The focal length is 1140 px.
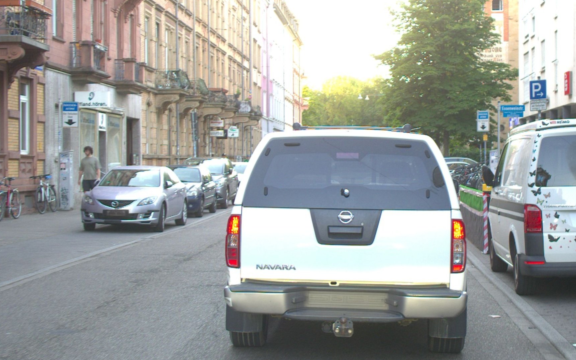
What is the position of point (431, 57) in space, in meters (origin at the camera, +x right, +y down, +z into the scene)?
(7.65, -6.51, 60.84)

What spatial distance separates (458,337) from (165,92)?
41.3 metres

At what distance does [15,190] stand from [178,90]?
2186 centimetres

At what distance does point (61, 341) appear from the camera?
383 inches

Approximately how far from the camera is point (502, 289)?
45.6ft

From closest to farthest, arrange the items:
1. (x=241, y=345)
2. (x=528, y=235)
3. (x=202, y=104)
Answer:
1. (x=241, y=345)
2. (x=528, y=235)
3. (x=202, y=104)

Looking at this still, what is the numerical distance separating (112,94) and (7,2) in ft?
27.7

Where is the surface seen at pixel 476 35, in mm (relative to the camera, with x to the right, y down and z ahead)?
(10052, -7672, 60863)

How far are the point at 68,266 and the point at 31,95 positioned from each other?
1541 centimetres

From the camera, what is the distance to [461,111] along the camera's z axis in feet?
196

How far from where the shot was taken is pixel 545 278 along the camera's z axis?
483 inches

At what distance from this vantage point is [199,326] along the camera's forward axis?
10335 mm

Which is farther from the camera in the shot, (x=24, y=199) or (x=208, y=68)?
(x=208, y=68)

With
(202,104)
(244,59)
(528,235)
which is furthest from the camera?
(244,59)

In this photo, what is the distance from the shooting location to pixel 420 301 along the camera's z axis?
25.7 feet

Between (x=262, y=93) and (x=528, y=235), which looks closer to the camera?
(x=528, y=235)

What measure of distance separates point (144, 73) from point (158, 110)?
6.89m

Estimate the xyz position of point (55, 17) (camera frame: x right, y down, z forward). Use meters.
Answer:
(-6.02, -4.19, 29.59)

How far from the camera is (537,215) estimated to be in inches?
484

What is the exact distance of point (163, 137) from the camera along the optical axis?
1911 inches

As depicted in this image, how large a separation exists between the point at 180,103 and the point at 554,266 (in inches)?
1635

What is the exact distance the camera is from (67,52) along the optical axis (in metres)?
34.0

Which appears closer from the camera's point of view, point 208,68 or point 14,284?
point 14,284
